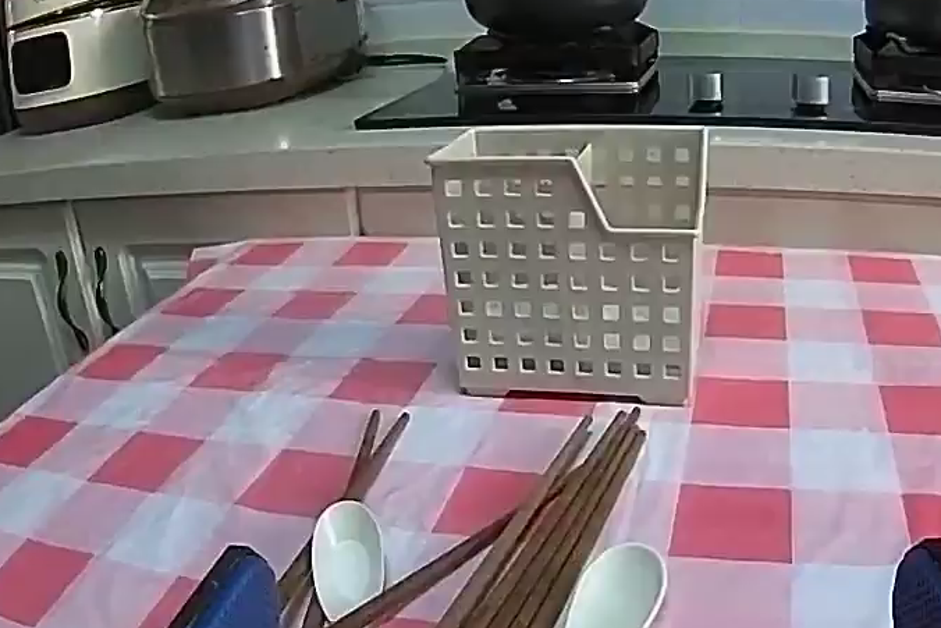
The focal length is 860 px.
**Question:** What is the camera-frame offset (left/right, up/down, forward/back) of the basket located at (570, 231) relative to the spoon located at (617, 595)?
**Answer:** Left: 2.1 cm, then up: 15.9 cm, then forward: 12.4 cm

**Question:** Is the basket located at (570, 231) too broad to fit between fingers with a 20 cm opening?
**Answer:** No

